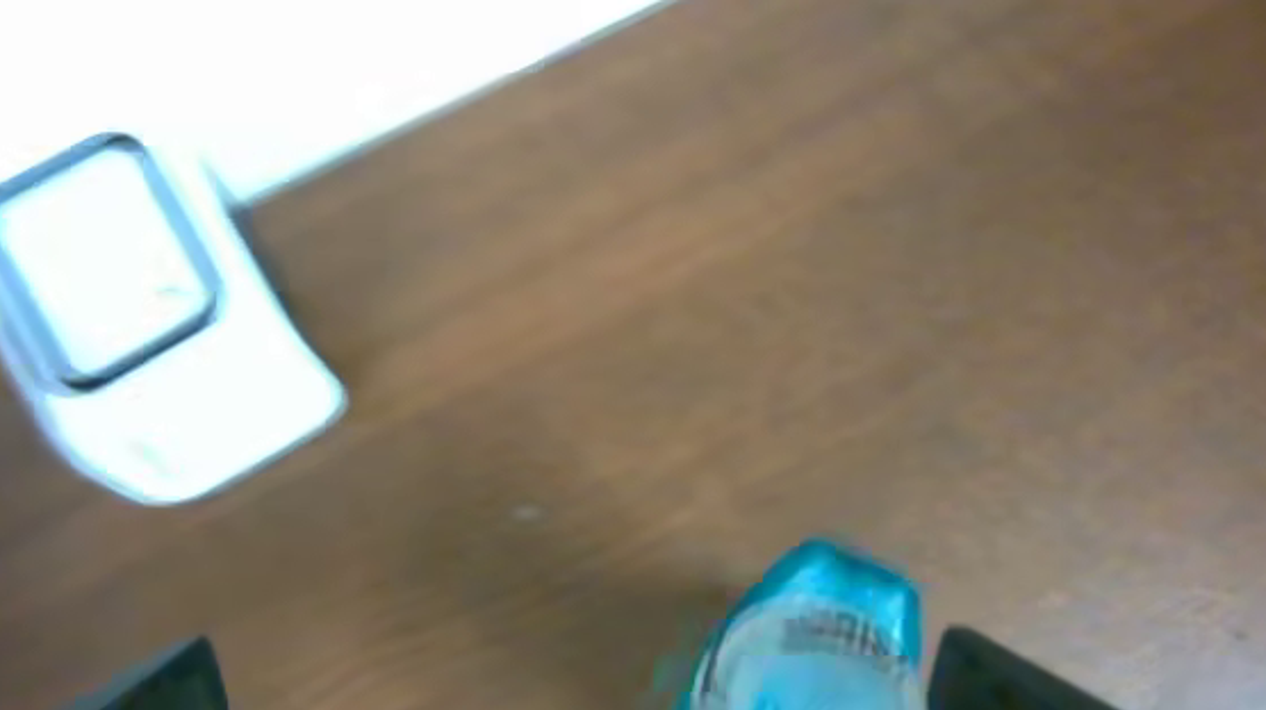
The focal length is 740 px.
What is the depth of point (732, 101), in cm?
35.4
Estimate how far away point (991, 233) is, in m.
0.312
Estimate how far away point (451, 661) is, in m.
0.281
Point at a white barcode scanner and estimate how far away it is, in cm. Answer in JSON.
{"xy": [174, 378], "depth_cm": 26.7}
